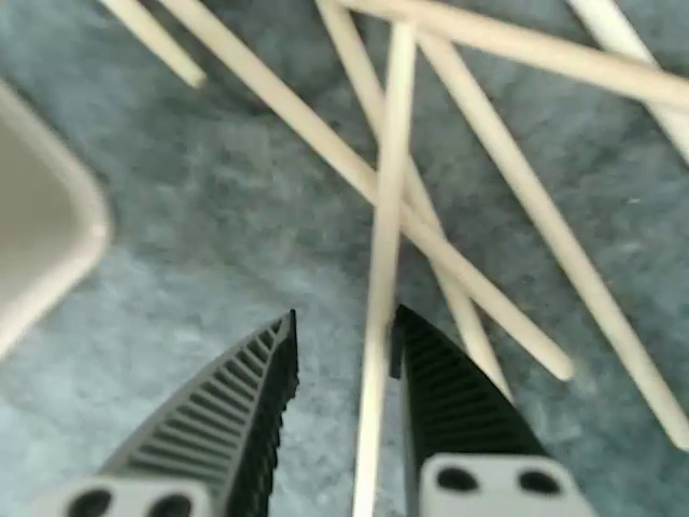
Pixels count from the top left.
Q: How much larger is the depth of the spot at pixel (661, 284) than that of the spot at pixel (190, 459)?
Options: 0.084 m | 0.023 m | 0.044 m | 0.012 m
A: 0.044 m
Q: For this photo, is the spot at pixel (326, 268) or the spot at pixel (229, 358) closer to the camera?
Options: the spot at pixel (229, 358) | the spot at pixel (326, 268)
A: the spot at pixel (229, 358)
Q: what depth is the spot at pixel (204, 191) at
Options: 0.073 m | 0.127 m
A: 0.127 m
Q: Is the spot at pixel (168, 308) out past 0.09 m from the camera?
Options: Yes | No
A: Yes
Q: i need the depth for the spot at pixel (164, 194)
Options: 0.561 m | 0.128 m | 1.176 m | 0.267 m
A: 0.128 m
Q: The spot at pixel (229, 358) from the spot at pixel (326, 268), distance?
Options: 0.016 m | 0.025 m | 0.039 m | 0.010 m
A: 0.039 m
